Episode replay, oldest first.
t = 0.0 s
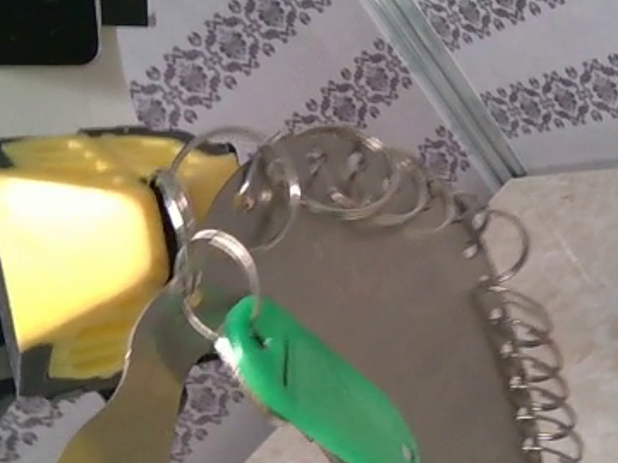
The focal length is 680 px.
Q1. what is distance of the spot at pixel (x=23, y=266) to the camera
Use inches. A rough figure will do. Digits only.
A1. 5

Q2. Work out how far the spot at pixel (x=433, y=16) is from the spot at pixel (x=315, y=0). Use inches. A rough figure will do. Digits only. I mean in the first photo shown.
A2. 6

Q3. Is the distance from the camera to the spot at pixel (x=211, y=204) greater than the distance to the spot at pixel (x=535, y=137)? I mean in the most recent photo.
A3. No

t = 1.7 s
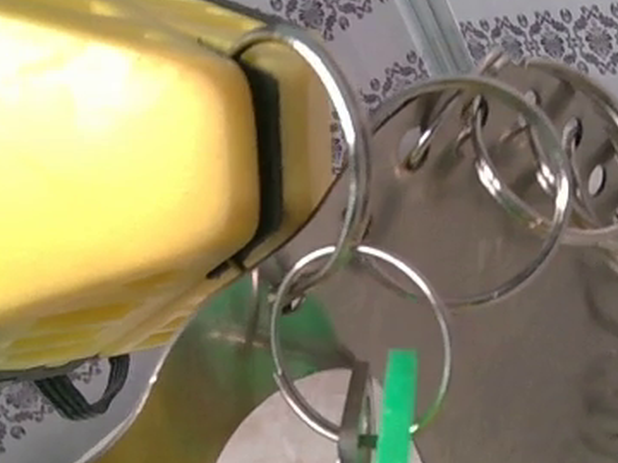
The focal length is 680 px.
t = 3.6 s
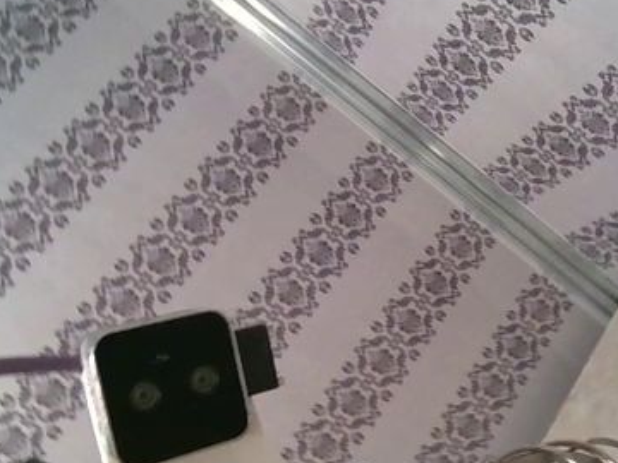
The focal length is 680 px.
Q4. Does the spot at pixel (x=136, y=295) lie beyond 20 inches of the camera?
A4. Yes

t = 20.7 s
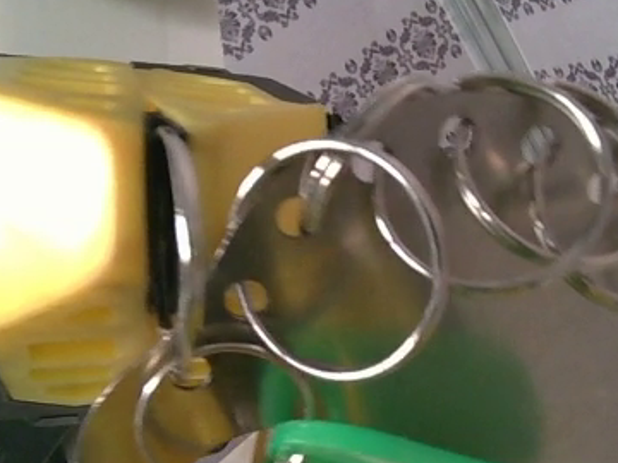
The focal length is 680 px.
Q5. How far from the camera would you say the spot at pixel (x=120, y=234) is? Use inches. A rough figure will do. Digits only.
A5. 3

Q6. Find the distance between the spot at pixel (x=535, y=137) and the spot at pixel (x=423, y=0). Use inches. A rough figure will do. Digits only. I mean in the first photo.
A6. 8

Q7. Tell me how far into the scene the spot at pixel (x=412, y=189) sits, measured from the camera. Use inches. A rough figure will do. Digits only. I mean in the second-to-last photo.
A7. 33

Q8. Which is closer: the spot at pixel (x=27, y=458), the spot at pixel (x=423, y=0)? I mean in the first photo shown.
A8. spot at pixel (x=27, y=458)

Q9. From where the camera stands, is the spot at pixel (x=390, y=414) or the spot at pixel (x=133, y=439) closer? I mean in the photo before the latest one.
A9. spot at pixel (x=133, y=439)

